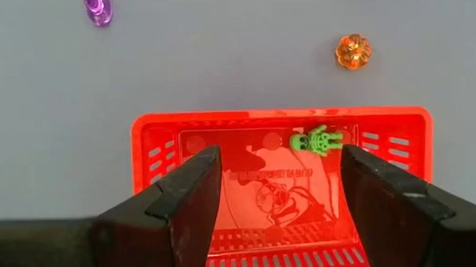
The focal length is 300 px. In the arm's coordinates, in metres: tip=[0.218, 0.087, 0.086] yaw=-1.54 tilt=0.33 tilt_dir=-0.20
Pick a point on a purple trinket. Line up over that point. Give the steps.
Purple trinket: pixel (96, 2)
Going straight down, the gripper lands at: (261, 131)
Gap right in the picture ≈ -0.102 m
Gap up in the picture ≈ 0.080 m
Picture right, in the arm's axes = (cos(yaw), sin(yaw)) = (cos(-1.54), sin(-1.54)) = (0.031, -1.000)
Picture up, in the arm's axes = (-sin(yaw), cos(yaw)) = (1.000, 0.031)
Move = gap right × picture right + gap up × picture up = -0.102 × (0.031, -1.000) + 0.080 × (1.000, 0.031) = (0.077, 0.104) m
Target = tip + move = (0.218, 0.087) + (0.077, 0.104) = (0.295, 0.191) m
Distance to move = √(0.077² + 0.104²) = 0.129 m
Lined up to begin with (within 0.02 m)? 0.129 ≥ 0.02, so no
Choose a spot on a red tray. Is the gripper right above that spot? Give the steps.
Red tray: pixel (285, 231)
Going straight down, the gripper lands at: (261, 131)
Gap right in the picture ≈ 0.017 m
Gap up in the picture ≈ -0.070 m
Picture right, in the arm's axes = (cos(yaw), sin(yaw)) = (cos(-1.54), sin(-1.54)) = (0.031, -1.000)
Picture up, in the arm's axes = (-sin(yaw), cos(yaw)) = (1.000, 0.031)
Move = gap right × picture right + gap up × picture up = 0.017 × (0.031, -1.000) + (-0.070) × (1.000, 0.031) = (-0.069, -0.019) m
Target = tip + move = (0.218, 0.087) + (-0.069, -0.019) = (0.149, 0.068) m
Distance to move = √((-0.069)² + (-0.019)²) = 0.072 m
Lined up (within 0.02 m)? 0.072 ≥ 0.02, so no
